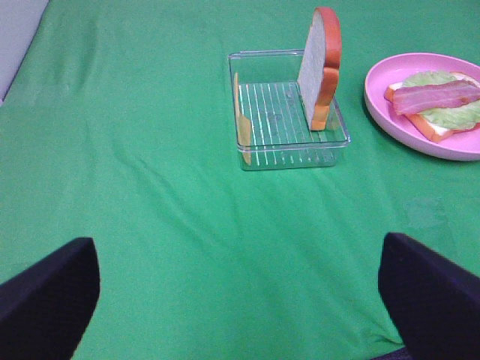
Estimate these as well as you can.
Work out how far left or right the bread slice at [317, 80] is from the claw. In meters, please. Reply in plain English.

The lateral move that lines the hand up with the bread slice at [317, 80] is 0.103 m to the right.

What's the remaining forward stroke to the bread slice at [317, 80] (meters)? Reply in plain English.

Projected onto the approach axis, the distance from the fingertips to the bread slice at [317, 80] comes to 0.362 m.

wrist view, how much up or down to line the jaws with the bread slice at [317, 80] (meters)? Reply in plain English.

In the wrist camera image, the vertical offset of the bread slice at [317, 80] from the gripper's pointing line is 0.006 m up.

